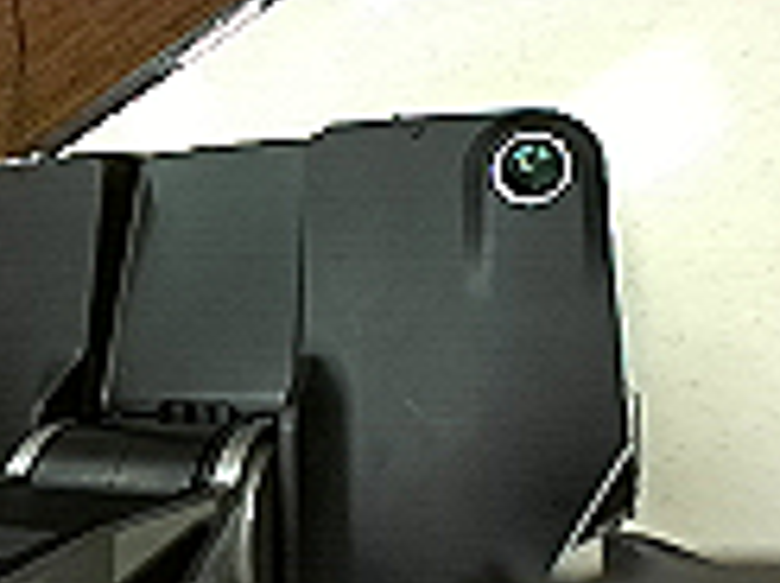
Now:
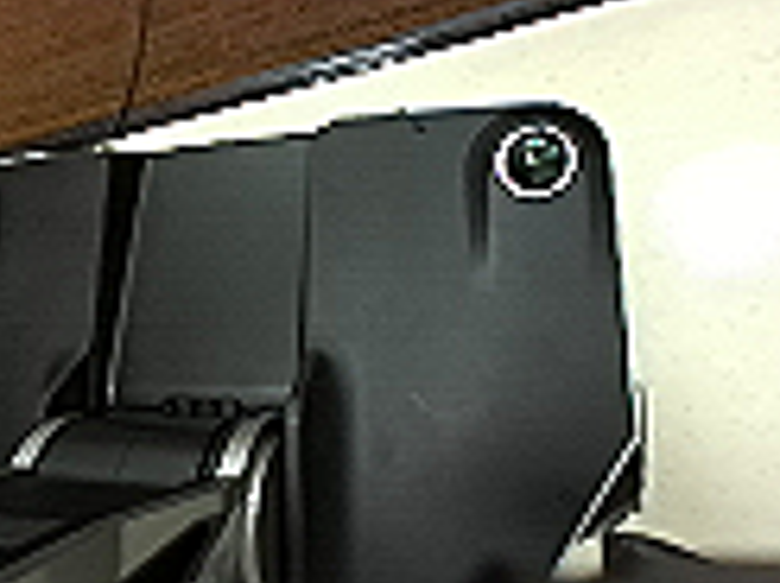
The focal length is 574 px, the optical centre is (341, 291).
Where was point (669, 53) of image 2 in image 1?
out of view
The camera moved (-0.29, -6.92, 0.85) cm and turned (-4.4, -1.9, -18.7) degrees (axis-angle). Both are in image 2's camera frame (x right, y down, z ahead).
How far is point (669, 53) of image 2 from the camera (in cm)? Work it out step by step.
Same point in image 1: out of view, so can't triangulate
Estimated depth ≈ 65.5 cm
